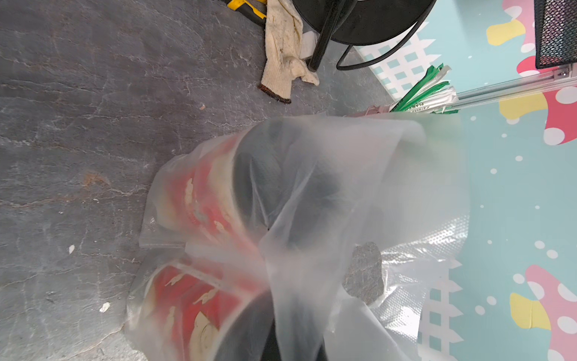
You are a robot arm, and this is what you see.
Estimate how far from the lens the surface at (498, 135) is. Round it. 0.72 metres.
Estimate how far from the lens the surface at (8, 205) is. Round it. 0.20 metres.
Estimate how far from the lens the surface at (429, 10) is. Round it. 0.34 metres.
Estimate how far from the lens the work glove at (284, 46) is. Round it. 0.41 metres.
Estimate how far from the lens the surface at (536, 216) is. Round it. 0.63 metres.
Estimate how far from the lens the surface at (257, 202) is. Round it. 0.14 metres.
